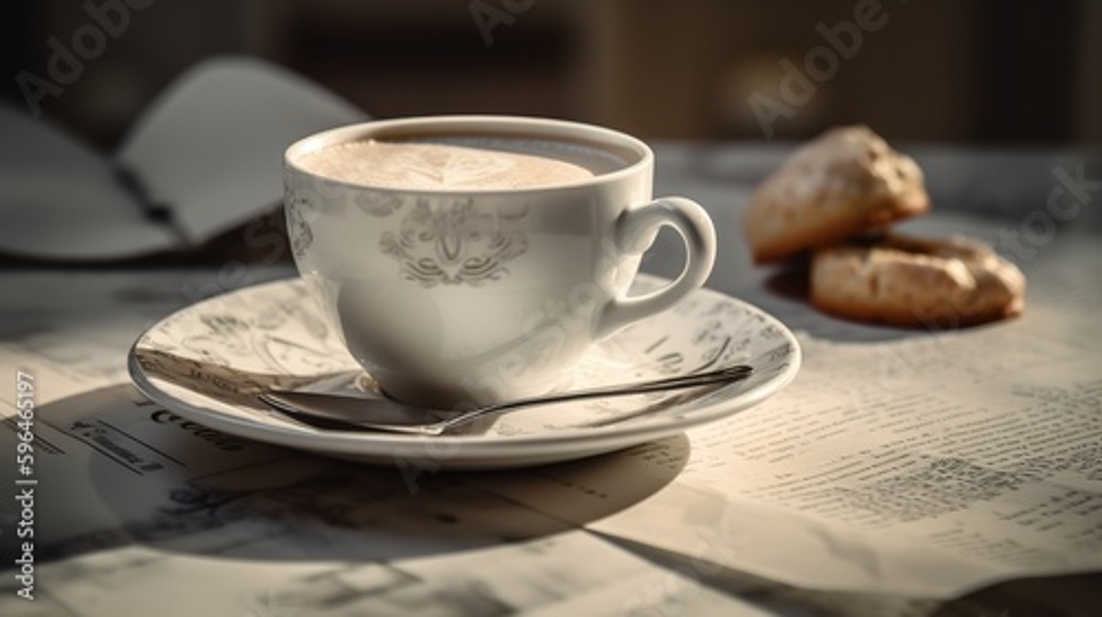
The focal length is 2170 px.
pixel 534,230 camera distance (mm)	492
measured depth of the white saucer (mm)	558
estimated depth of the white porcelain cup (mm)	491
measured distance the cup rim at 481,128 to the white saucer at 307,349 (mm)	72
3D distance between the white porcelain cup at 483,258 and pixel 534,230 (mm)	13
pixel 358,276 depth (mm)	501
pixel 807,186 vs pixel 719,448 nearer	pixel 719,448
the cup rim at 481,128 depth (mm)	560
